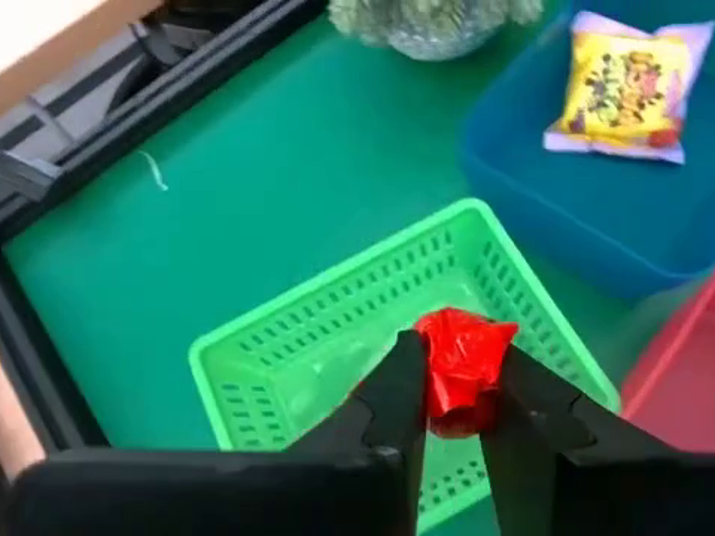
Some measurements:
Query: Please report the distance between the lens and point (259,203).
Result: 311 mm
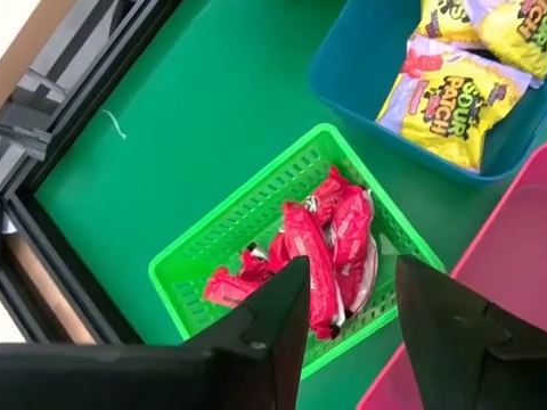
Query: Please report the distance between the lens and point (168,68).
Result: 336 mm
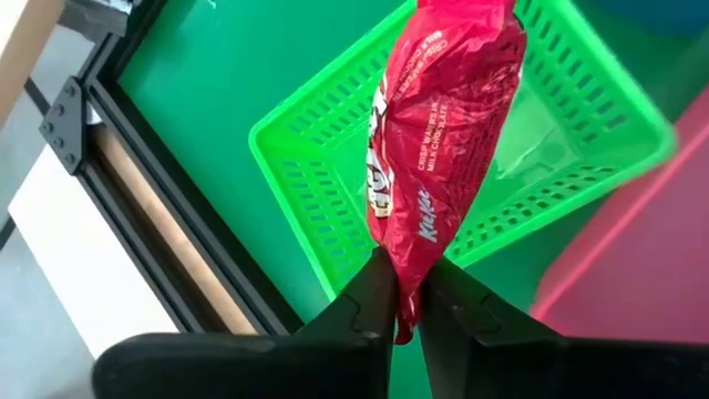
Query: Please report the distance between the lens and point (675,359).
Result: 34 mm
